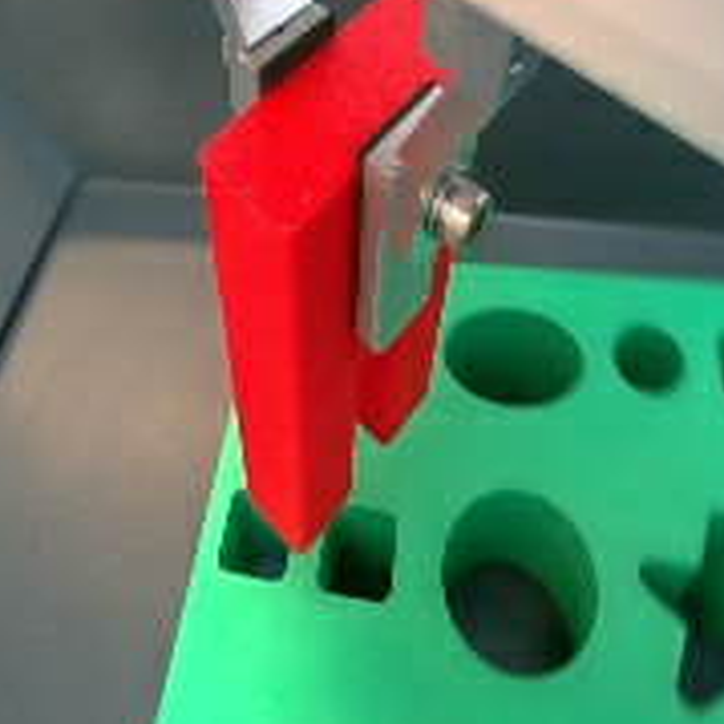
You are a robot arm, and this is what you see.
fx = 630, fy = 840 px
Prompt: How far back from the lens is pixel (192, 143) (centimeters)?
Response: The distance between the lens and pixel (192, 143) is 38.9 centimeters.

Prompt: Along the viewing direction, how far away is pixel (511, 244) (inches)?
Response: From the lens, pixel (511, 244) is about 14.3 inches away.

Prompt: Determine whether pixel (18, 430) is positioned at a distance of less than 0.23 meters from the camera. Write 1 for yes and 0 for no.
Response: 0

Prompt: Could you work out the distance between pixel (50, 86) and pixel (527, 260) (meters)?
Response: The estimated distance from pixel (527, 260) to pixel (50, 86) is 0.303 meters.

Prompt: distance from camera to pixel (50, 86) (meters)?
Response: Pixel (50, 86) lies at roughly 0.387 meters from the camera.

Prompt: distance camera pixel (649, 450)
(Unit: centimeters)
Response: Looking through the camera, pixel (649, 450) is about 24.4 centimeters away.

